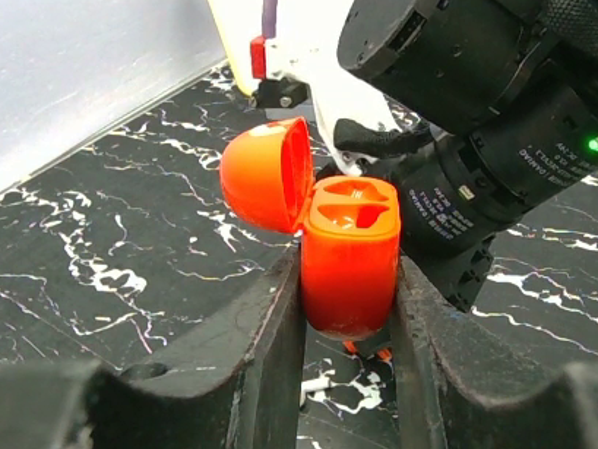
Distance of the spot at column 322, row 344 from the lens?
Roughly 36.8 cm.
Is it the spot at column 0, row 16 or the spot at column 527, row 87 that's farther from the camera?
The spot at column 0, row 16.
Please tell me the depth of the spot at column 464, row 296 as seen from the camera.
Roughly 27.7 cm.
